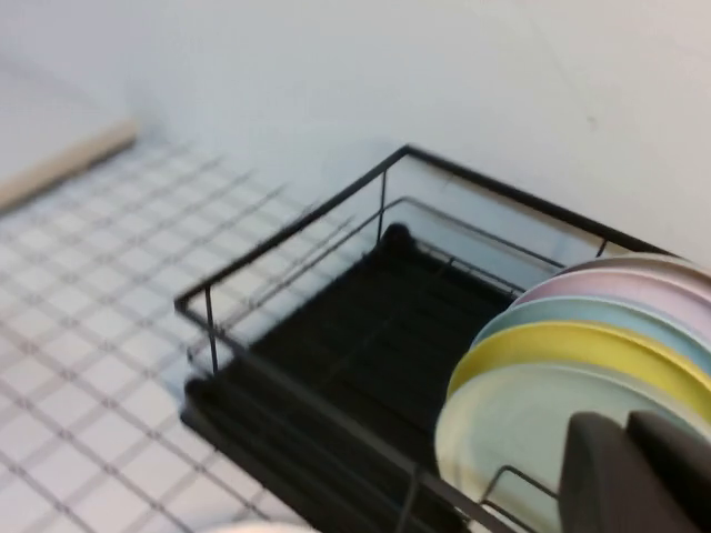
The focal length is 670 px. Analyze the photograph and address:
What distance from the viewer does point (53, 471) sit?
1.546 feet

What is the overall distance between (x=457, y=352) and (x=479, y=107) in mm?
206

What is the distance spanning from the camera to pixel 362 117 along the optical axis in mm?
633

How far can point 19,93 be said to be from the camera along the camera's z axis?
83.7 centimetres

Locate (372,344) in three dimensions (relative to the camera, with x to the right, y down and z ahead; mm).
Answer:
(22, 60, 563)

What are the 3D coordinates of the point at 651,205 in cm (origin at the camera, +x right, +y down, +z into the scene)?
(23.8, -5.3, 52.9)

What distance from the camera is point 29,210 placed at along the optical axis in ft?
2.262

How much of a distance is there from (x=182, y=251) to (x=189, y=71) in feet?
0.677

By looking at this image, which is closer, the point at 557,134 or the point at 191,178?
the point at 557,134

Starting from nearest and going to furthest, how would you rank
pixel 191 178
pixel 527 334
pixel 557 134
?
1. pixel 527 334
2. pixel 557 134
3. pixel 191 178

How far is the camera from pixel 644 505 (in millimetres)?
83

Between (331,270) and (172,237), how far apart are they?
165 millimetres

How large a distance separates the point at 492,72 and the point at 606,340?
266 millimetres

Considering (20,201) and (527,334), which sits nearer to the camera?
(527,334)

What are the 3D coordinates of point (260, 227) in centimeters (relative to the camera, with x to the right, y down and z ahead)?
(-8.9, -4.9, 69.6)

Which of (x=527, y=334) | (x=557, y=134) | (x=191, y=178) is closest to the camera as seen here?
(x=527, y=334)

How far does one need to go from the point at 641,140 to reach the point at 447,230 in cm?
20.1

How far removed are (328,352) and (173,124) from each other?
0.385m

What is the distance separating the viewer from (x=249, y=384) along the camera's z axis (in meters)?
0.522

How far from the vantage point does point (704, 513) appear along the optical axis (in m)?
0.089

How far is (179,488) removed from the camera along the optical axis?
46.6 centimetres

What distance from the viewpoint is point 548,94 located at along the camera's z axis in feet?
1.719

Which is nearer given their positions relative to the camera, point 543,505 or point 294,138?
point 543,505
